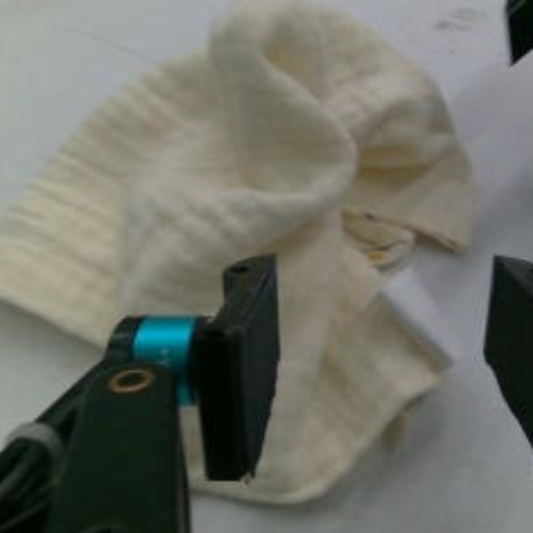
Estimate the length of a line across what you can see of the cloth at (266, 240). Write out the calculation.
Physical size ~ 14.7 cm
Endpoints: (114, 100), (428, 389)
Size in the image = sqrt((428 - 114)**2 + (389 - 100)**2) = 427 px
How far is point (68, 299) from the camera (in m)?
0.157
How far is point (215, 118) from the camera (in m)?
0.168
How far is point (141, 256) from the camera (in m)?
0.143
